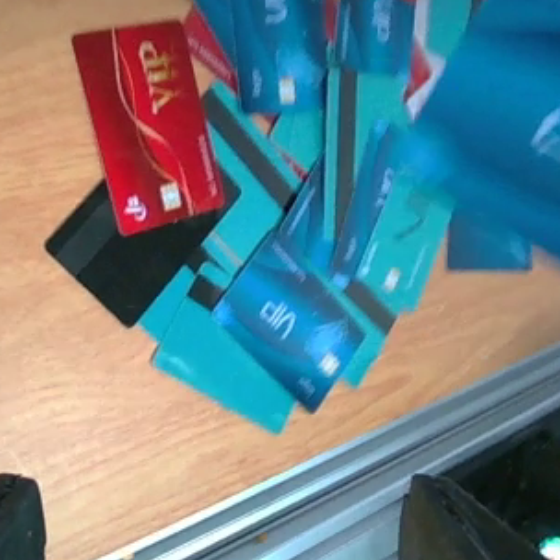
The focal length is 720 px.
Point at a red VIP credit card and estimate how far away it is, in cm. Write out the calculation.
Pixel: (135, 69)
Edges: (125, 28), (173, 220)
Span in the image = √((173 − 125)² + (220 − 28)²) = 198 px
True span ≈ 8.4 cm
Depth = focal length × true span / span in the image = 720 × 8.4 / 198 = 30.5 cm
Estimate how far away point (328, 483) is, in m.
0.385
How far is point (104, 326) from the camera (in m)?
0.308
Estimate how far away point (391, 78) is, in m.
0.381
